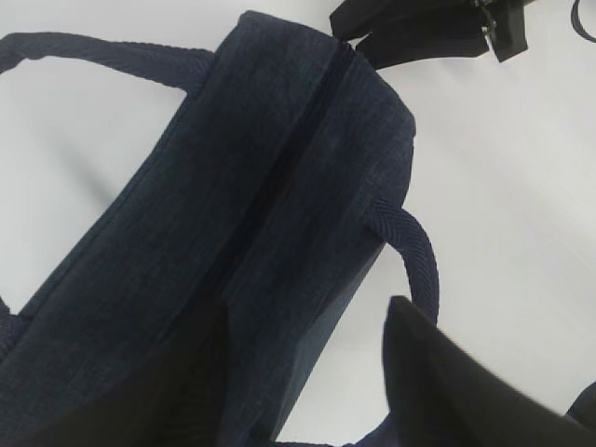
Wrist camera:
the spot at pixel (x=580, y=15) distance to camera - 38.2 cm
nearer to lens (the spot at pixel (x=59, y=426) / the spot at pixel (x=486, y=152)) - the spot at pixel (x=59, y=426)
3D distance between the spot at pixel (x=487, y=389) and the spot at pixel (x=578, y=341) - 36.0 cm
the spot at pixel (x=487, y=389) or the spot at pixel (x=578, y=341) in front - the spot at pixel (x=487, y=389)
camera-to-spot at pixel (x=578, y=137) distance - 39.4 cm
